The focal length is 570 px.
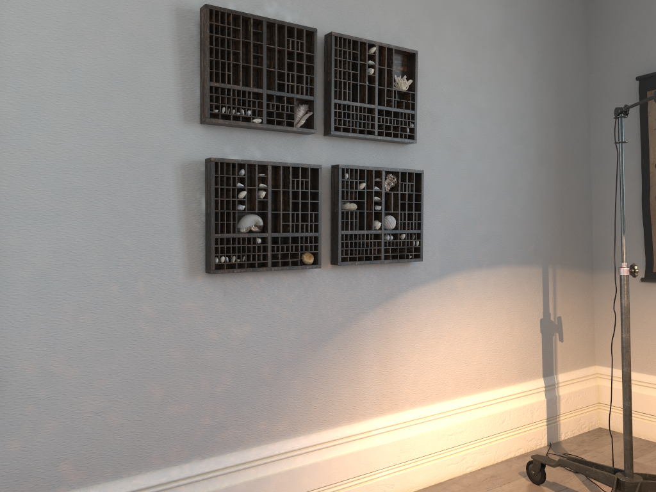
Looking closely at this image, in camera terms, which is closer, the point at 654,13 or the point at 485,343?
the point at 485,343

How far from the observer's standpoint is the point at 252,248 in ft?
6.92

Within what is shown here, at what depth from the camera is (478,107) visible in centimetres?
288

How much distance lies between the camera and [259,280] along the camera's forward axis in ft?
7.19

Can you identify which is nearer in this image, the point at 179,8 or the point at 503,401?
the point at 179,8

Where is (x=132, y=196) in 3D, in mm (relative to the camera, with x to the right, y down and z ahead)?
(-664, -156, 1934)

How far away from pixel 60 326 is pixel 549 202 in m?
2.57

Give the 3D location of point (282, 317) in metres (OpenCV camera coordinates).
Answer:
(-0.18, 0.30, 2.24)

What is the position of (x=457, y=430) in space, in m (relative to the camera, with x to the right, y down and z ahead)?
(0.62, 0.90, 2.71)

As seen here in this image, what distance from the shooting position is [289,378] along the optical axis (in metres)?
2.26

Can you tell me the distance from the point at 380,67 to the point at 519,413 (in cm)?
189

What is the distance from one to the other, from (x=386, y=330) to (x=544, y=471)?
958 millimetres

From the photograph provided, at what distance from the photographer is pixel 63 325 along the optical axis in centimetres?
181

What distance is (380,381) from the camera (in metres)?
2.52

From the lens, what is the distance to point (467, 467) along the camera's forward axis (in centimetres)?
275

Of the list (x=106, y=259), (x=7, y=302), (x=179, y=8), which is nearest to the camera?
(x=7, y=302)

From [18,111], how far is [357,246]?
132 cm

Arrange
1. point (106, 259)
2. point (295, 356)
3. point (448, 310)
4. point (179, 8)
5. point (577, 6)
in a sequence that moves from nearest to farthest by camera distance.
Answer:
point (106, 259) < point (179, 8) < point (295, 356) < point (448, 310) < point (577, 6)

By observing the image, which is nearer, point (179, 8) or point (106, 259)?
point (106, 259)

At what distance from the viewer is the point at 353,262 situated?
2.37 meters

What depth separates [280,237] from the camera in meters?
2.23

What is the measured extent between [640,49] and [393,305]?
2.08 meters

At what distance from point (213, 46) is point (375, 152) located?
0.85m
